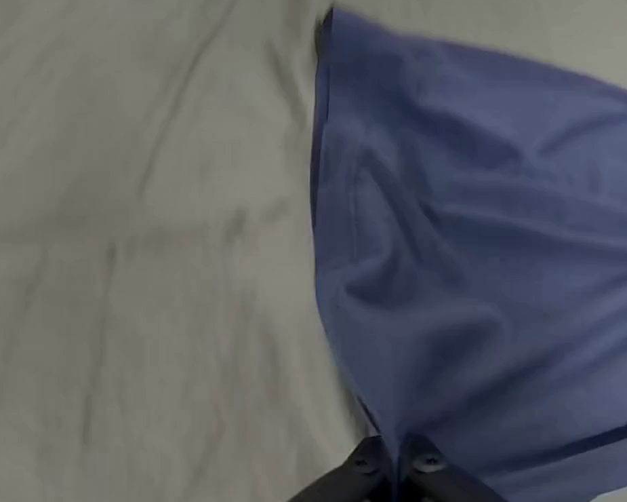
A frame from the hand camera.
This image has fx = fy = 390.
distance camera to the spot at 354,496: 7.3 cm
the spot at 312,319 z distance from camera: 16.3 cm
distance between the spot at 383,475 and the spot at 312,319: 8.8 cm
